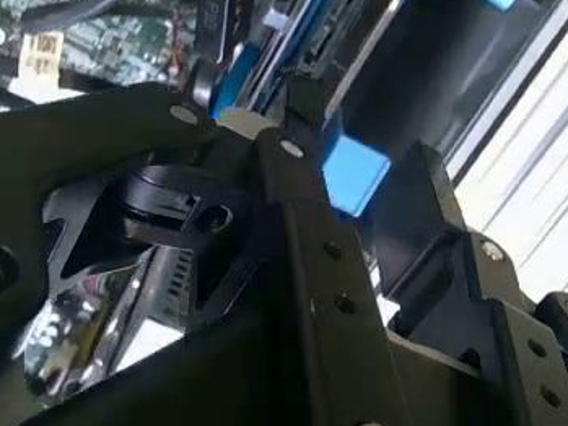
What's the spatial distance between point column 18, row 293 and point column 69, row 218? (Unit: centimeters) Tell me briefly.
Answer:
roughly 2.7 cm
I need to know if point column 18, row 293 is closer than 10 cm to the camera. (yes/no)
Answer:
Yes
From this vantage point, how far off is point column 2, row 371? (Unit: centimeters) Tell me briefly.
Answer:
It's roughly 6.9 cm from the lens.
Estimate how far from the lens point column 319, row 366 is. (Unit: centimeters) Tell me briefly.
Answer:
The camera is 7.1 cm from point column 319, row 366.
How far off is point column 166, row 332 from whoever took this picture? (Unit: centimeters) Tell me briefly.
Answer:
25.4 cm or so.
How far does point column 166, row 332 sit from point column 2, row 371? (Unit: centimeters) Tell me briefly.
Answer:
Estimated: 18.8 cm.
Of point column 69, row 218 and point column 82, row 322, which lies nearer to the camera? Tell me briefly.
Answer:
It looks like point column 69, row 218 is nearer.
